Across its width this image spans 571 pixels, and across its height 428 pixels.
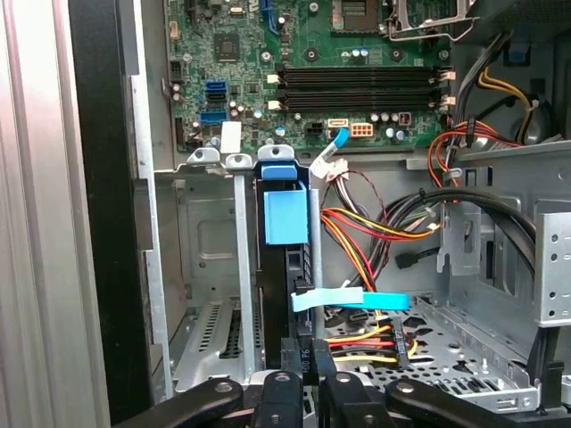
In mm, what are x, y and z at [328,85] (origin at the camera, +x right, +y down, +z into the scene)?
(37, -114, 300)

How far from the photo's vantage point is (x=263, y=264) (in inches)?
7.01

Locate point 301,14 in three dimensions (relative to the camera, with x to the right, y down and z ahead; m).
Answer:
(0.013, -0.174, 0.299)

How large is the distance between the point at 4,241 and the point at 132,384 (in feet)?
0.814

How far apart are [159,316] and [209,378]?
5.7 centimetres

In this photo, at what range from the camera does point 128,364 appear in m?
0.156

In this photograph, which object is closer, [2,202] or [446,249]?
[446,249]

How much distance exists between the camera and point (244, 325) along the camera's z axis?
0.180m

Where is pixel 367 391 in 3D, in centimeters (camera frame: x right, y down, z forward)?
(2.4, 5.0, 10.2)

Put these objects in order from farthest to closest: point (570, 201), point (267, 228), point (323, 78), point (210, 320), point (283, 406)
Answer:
point (323, 78)
point (210, 320)
point (570, 201)
point (267, 228)
point (283, 406)

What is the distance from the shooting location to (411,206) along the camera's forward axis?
28.6 centimetres

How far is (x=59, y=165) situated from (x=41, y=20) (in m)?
0.124

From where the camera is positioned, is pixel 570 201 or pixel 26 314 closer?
pixel 570 201

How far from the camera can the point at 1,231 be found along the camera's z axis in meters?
0.313

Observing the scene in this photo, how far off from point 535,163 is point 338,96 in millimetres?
156

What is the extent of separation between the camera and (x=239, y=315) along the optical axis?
0.287 m

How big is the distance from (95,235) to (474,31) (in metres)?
0.328

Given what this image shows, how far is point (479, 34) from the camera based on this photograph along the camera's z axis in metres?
0.301

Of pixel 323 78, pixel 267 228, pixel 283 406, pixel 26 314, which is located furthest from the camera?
pixel 26 314

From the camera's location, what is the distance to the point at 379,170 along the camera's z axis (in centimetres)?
32.9

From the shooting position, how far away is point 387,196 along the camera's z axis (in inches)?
13.10

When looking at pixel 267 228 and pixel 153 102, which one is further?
pixel 153 102

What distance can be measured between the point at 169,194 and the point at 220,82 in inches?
4.02
